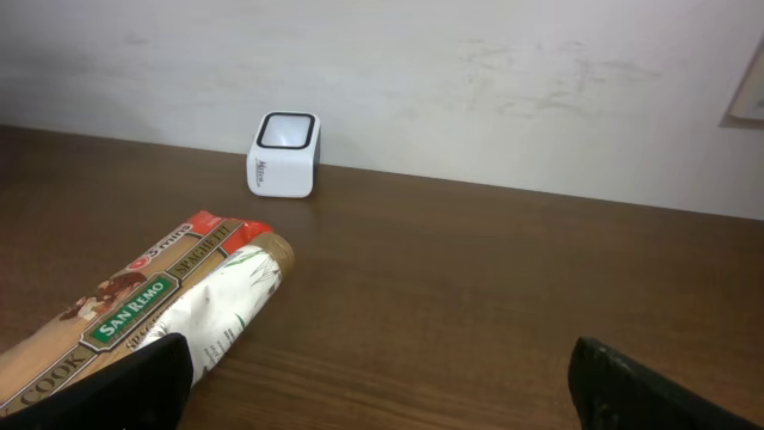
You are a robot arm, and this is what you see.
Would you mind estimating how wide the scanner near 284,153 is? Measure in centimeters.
9.5
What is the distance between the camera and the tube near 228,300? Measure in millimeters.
301
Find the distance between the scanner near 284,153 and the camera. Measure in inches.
20.6
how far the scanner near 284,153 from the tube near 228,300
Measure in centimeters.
26.7
